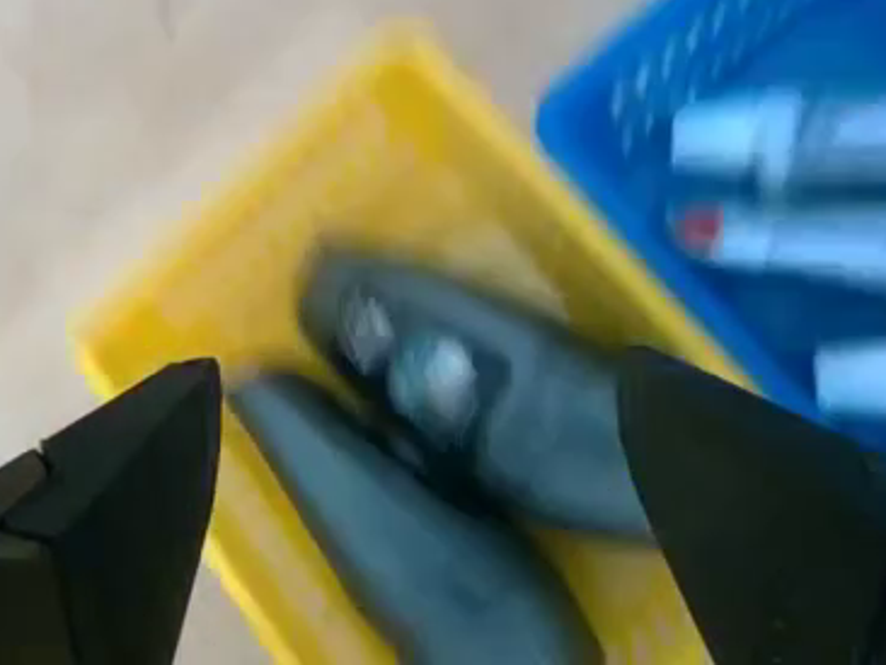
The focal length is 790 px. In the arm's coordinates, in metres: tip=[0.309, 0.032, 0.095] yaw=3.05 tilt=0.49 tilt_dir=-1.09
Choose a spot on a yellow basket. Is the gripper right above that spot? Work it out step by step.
Yellow basket: pixel (468, 209)
Spot straight below the gripper: (477, 337)
Offset right in the picture ≈ -0.006 m
Offset up in the picture ≈ 0.033 m
Picture right, in the arm's axes = (cos(yaw), sin(yaw)) = (cos(3.05), sin(3.05)) = (-0.996, 0.091)
Picture up, in the arm's axes = (-sin(yaw), cos(yaw)) = (-0.091, -0.996)
Move = offset right × picture right + offset up × picture up = -0.006 × (-0.996, 0.091) + 0.033 × (-0.091, -0.996) = (0.003, -0.033) m
Goal = tip + move = (0.309, 0.032) + (0.003, -0.033) = (0.312, -0.001) m
Distance to move = √(0.003² + (-0.033)²) = 0.033 m
Lined up (within 0.02 m)? 0.033 ≥ 0.02, so no
